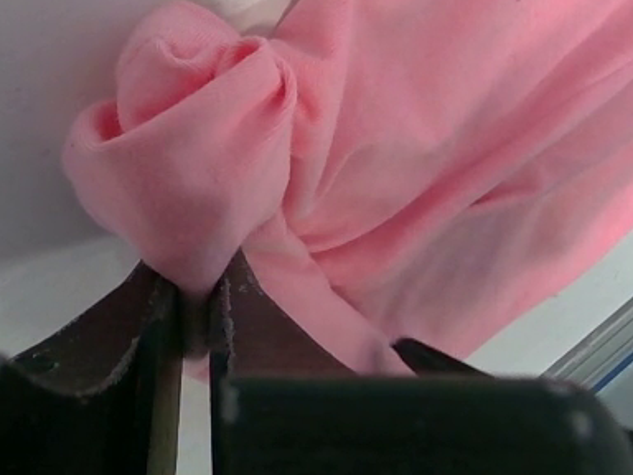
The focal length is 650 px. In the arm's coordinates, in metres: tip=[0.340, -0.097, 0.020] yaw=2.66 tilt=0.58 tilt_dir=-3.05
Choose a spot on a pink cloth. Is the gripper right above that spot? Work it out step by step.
Pink cloth: at (506, 68)
Going straight down, the gripper lands at: (179, 216)
Gap right in the picture: about 0.103 m
Gap up in the picture: about 0.020 m
Picture right, in the arm's axes = (cos(yaw), sin(yaw)) = (cos(2.66), sin(2.66)) = (-0.886, 0.463)
Picture up, in the arm's axes = (-sin(yaw), cos(yaw)) = (-0.463, -0.886)
Move = gap right * picture right + gap up * picture up = 0.103 * (-0.886, 0.463) + 0.020 * (-0.463, -0.886) = (-0.101, 0.030) m
Target = tip + move = (0.340, -0.097) + (-0.101, 0.030) = (0.239, -0.067) m
Length of the move = sqrt((-0.101)^2 + 0.030^2) = 0.105 m
Lined up (within 0.02 m)? 0.105 >= 0.02, so no
